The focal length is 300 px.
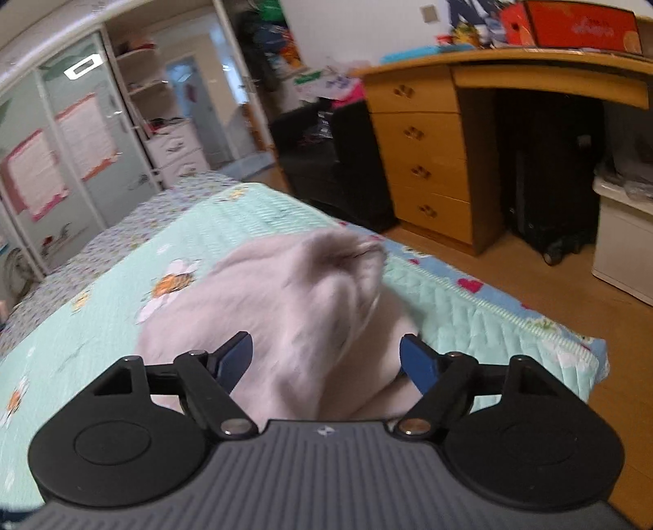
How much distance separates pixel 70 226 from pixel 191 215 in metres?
1.908

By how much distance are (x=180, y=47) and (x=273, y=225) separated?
9.167 ft

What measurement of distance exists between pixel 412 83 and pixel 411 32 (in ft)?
2.378

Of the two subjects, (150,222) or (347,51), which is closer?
(150,222)

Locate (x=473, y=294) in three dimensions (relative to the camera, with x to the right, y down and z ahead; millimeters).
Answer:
(128, 25, 248)

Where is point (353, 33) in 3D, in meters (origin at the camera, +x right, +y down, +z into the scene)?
(0.146, -1.407, 1.432)

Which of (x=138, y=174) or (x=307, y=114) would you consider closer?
(x=307, y=114)

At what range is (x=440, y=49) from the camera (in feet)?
2.221

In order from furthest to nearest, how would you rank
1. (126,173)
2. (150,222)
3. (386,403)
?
(126,173)
(150,222)
(386,403)

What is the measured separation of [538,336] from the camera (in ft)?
0.586

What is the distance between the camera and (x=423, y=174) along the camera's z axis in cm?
96.1

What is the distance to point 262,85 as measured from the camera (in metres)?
2.317

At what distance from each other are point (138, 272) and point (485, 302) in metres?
0.662

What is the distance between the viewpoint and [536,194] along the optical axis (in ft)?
2.555

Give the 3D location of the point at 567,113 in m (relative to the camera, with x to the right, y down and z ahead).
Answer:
(0.703, -0.451, 0.598)

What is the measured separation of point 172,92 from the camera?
7.131 feet

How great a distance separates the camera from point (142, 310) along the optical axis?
1.429 ft

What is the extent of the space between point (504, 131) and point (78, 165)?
2.638m

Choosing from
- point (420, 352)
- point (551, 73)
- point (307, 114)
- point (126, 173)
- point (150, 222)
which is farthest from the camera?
point (126, 173)

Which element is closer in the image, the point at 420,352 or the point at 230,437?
the point at 230,437

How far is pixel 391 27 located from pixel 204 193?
1.289 metres

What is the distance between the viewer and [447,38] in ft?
3.102

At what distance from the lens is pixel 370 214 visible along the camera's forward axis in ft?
3.992
